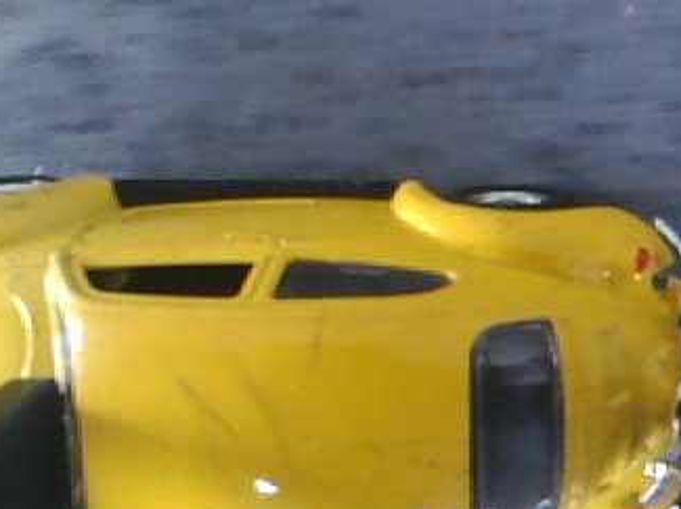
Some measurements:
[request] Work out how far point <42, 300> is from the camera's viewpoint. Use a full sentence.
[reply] Point <42, 300> lies at roughly 111 mm from the camera.
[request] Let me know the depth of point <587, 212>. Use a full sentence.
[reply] Point <587, 212> lies at roughly 113 mm from the camera.
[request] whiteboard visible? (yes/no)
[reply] no
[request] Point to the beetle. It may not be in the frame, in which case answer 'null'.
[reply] <286, 392>
